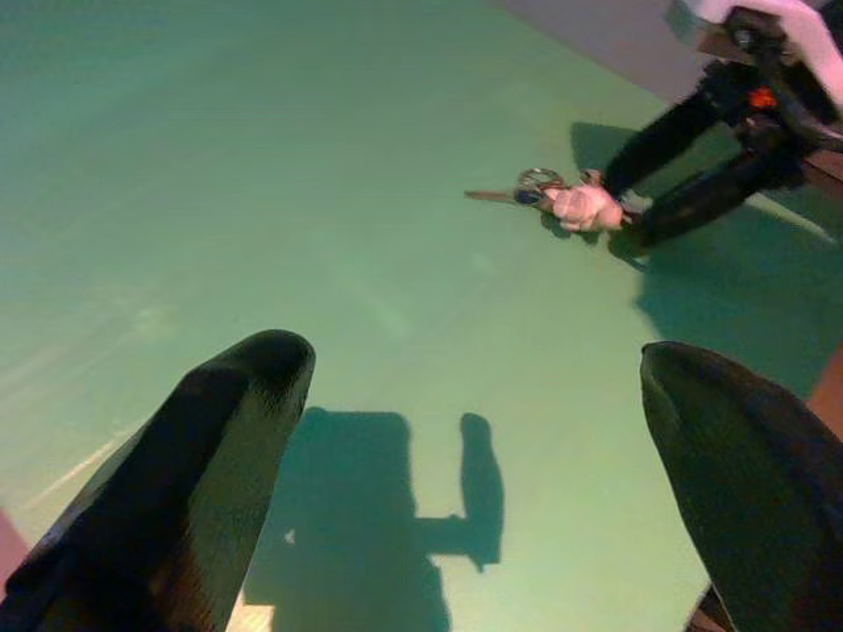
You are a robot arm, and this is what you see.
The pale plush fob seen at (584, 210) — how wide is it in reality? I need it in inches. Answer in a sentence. The breadth of the pale plush fob seen at (584, 210) is about 1.0 inches.
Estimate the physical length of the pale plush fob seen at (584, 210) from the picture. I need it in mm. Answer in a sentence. Based on the photo, the length of the pale plush fob seen at (584, 210) is estimated at 37 millimetres.
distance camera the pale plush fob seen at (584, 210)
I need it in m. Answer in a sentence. The range from the camera to the pale plush fob seen at (584, 210) is 0.296 metres.
